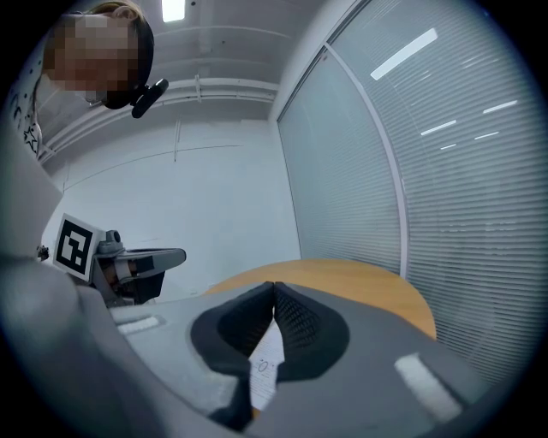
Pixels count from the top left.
Determine the distance from point column 191, row 178 to point column 162, row 241. Use m. Tell me briefly. The 3D distance between point column 191, row 178 and point column 162, row 241 comes to 0.84 meters.
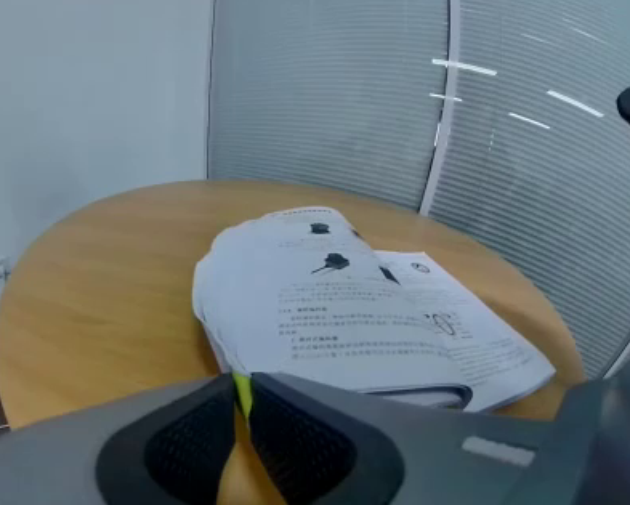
Determine the distance from point column 101, row 358 to point column 372, row 149. Use m. Tell me briefly. The 3D distance between point column 101, row 358 and point column 372, row 149 comes to 0.99 meters.
